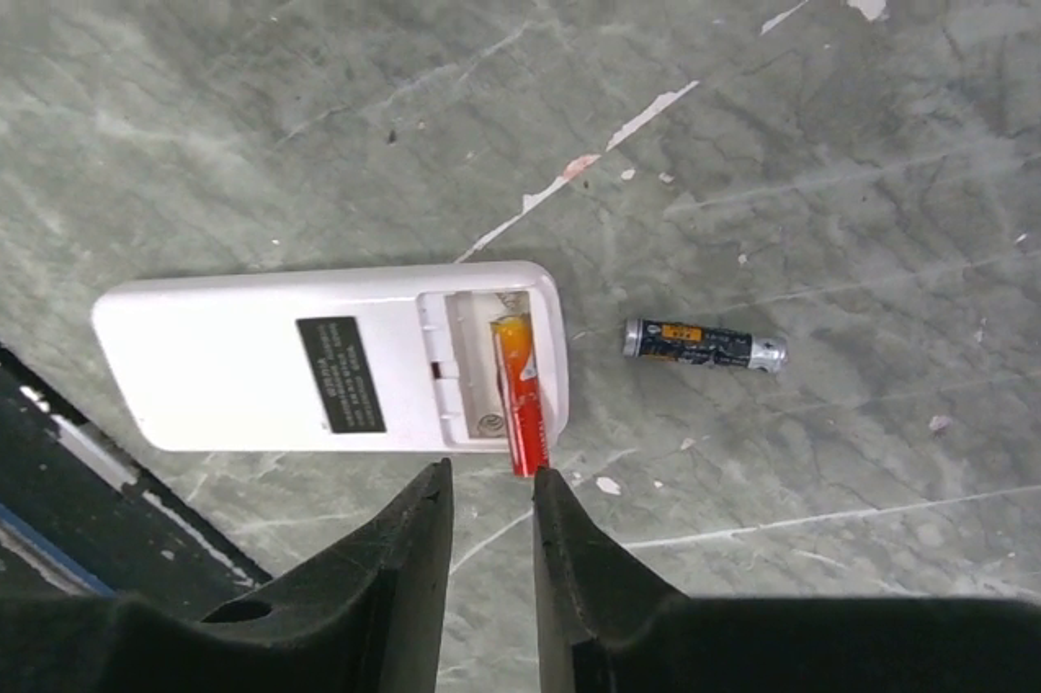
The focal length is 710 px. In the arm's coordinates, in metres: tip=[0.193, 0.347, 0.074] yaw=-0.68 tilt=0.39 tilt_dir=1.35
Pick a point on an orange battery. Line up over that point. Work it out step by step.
Orange battery: pixel (517, 375)
Going straight down, the gripper lands at: (526, 379)
Offset right in the image ≈ -0.002 m
Offset up in the image ≈ 0.001 m
Image right, in the arm's axes = (cos(yaw), sin(yaw)) = (cos(-0.68), sin(-0.68)) = (0.778, -0.629)
Image up, in the arm's axes = (-sin(yaw), cos(yaw)) = (0.629, 0.778)
Move = offset right * image right + offset up * image up = -0.002 * (0.778, -0.629) + 0.001 * (0.629, 0.778) = (-0.001, 0.002) m
New position = tip + move = (0.193, 0.347) + (-0.001, 0.002) = (0.192, 0.349) m
Length of the move = sqrt((-0.001)^2 + 0.002^2) = 0.002 m
Lined up before moving (within 0.02 m)? 0.002 < 0.02, so yes
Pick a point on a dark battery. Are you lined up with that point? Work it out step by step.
Dark battery: pixel (690, 344)
Going straight down, the gripper lands at: (526, 379)
Offset right in the image ≈ 0.041 m
Offset up in the image ≈ 0.009 m
Image right, in the arm's axes = (cos(yaw), sin(yaw)) = (cos(-0.68), sin(-0.68)) = (0.778, -0.629)
Image up, in the arm's axes = (-sin(yaw), cos(yaw)) = (0.629, 0.778)
Move = offset right * image right + offset up * image up = 0.041 * (0.778, -0.629) + 0.009 * (0.629, 0.778) = (0.038, -0.019) m
New position = tip + move = (0.193, 0.347) + (0.038, -0.019) = (0.231, 0.328) m
Length of the move = sqrt(0.038^2 + (-0.019)^2) = 0.042 m
Lined up (within 0.02 m)? 0.042 >= 0.02, so no
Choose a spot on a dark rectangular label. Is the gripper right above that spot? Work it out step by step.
Dark rectangular label: pixel (334, 347)
Going straight down, the gripper lands at: (526, 379)
Offset right in the image ≈ -0.052 m
Offset up in the image ≈ 0.006 m
Image right, in the arm's axes = (cos(yaw), sin(yaw)) = (cos(-0.68), sin(-0.68)) = (0.778, -0.629)
Image up, in the arm's axes = (-sin(yaw), cos(yaw)) = (0.629, 0.778)
Move = offset right * image right + offset up * image up = -0.052 * (0.778, -0.629) + 0.006 * (0.629, 0.778) = (-0.037, 0.037) m
New position = tip + move = (0.193, 0.347) + (-0.037, 0.037) = (0.156, 0.384) m
Length of the move = sqrt((-0.037)^2 + 0.037^2) = 0.052 m
Lined up (within 0.02 m)? 0.052 >= 0.02, so no
